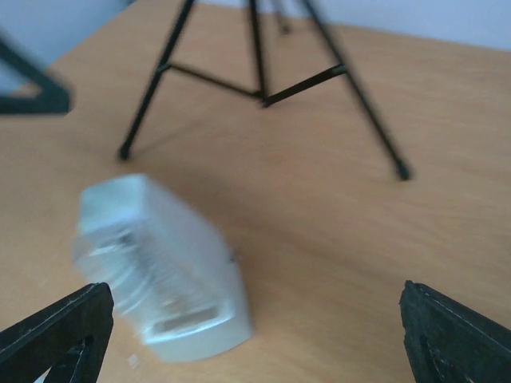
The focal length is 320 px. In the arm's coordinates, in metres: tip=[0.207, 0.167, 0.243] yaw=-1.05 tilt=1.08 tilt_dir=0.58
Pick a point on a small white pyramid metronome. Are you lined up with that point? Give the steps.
Small white pyramid metronome: pixel (168, 265)
Spot straight below the gripper: (282, 374)
Error right in the image ~ -0.067 m
Error up in the image ~ 0.049 m
Image right, in the arm's axes = (cos(yaw), sin(yaw)) = (cos(-1.05), sin(-1.05)) = (0.498, -0.867)
Image up, in the arm's axes = (-sin(yaw), cos(yaw)) = (0.867, 0.498)
Move = error right * image right + error up * image up = -0.067 * (0.498, -0.867) + 0.049 * (0.867, 0.498) = (0.009, 0.082) m
Goal = tip + move = (0.207, 0.167) + (0.009, 0.082) = (0.216, 0.249) m
Distance to move = sqrt(0.009**2 + 0.082**2) = 0.082 m
Lined up (within 0.02 m)? 0.082 >= 0.02, so no
